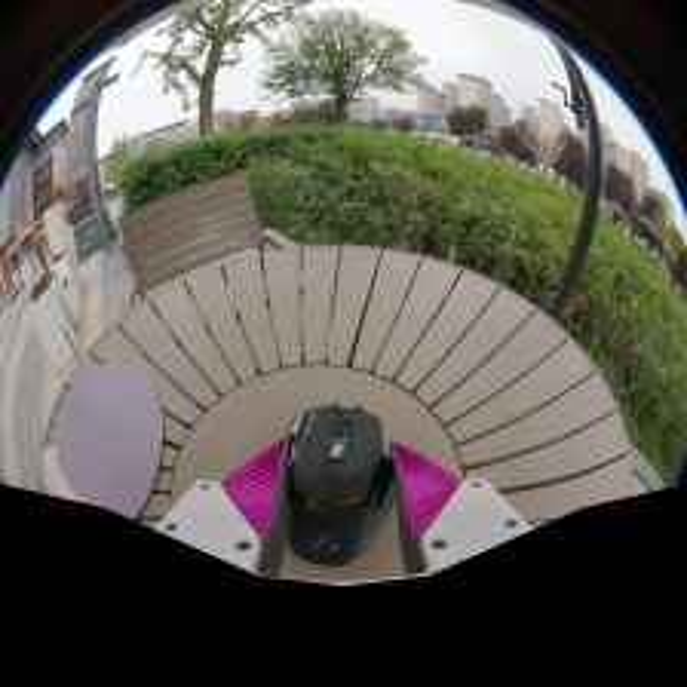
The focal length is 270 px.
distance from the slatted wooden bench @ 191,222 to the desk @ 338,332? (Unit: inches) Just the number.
30.1
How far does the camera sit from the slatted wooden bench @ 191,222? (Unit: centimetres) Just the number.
72.8
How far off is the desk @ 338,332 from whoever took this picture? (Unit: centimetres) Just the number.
30.9
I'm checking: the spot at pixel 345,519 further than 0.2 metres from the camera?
No.
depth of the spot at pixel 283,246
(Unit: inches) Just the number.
31.2
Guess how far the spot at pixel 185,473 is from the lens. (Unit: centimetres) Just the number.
18.2
